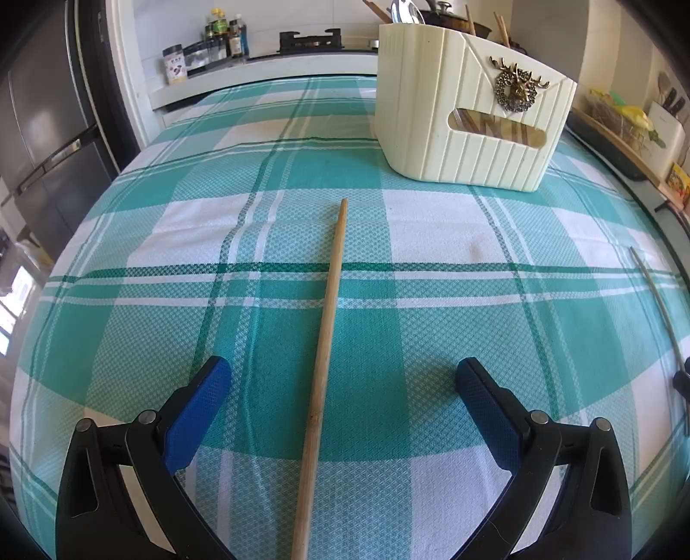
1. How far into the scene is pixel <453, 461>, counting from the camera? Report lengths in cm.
8.5 centimetres
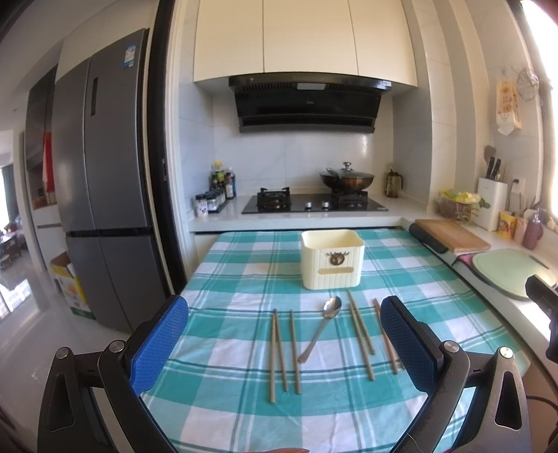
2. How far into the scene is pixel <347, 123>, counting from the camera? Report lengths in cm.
131.0 centimetres
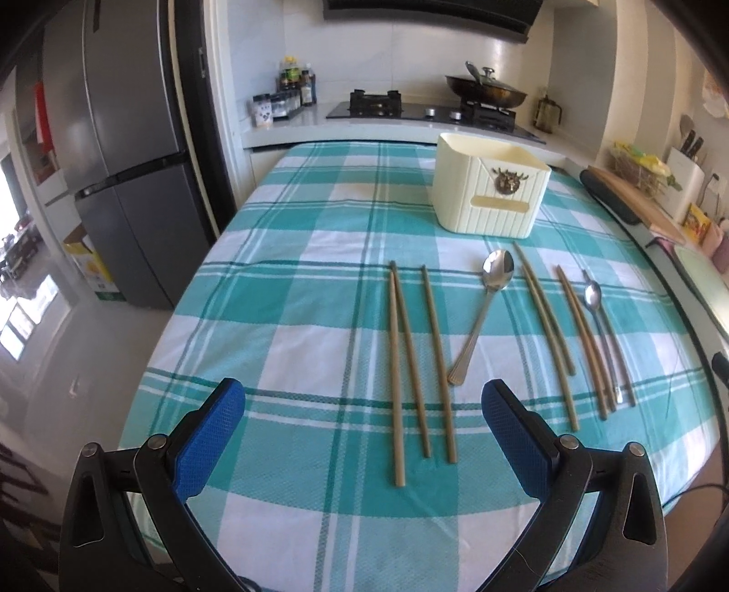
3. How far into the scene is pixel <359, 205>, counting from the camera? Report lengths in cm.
45.0 centimetres
